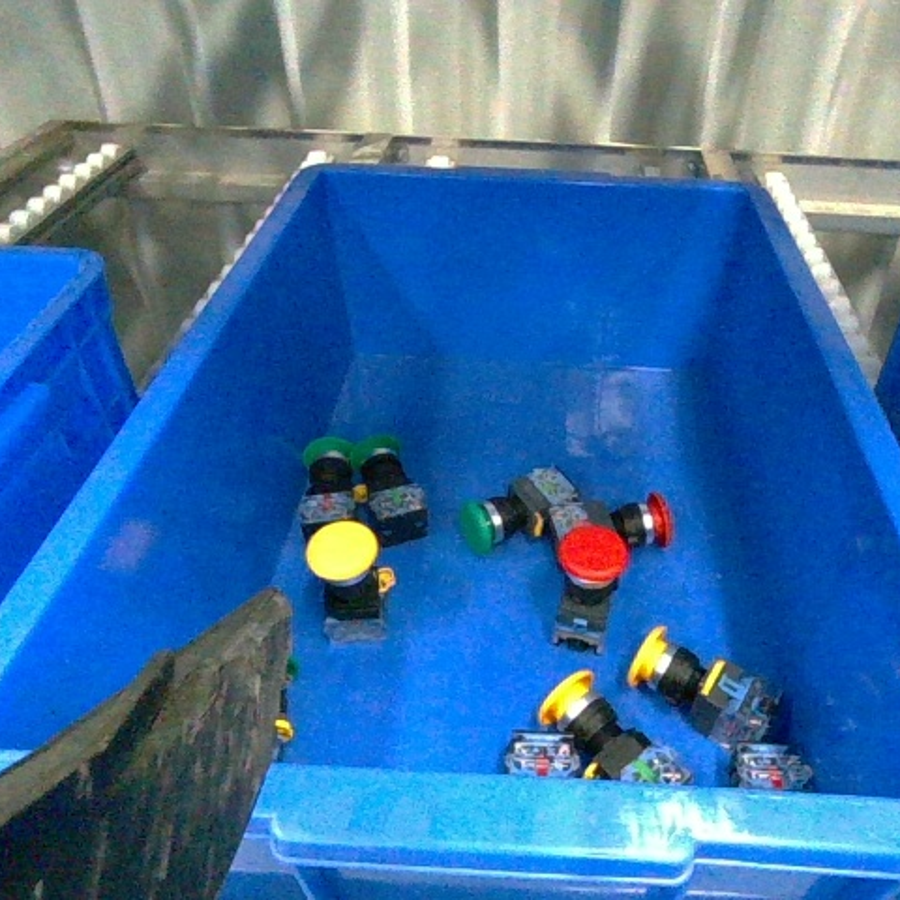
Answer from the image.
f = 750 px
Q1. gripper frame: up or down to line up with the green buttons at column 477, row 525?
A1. down

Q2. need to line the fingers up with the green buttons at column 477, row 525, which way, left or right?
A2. left

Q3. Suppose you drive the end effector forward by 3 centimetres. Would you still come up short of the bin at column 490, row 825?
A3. yes

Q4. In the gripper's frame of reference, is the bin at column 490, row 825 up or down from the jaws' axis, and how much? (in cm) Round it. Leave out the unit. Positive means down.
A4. 13

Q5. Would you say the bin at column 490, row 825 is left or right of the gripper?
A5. left

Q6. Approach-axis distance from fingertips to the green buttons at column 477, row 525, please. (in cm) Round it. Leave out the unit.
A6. 34

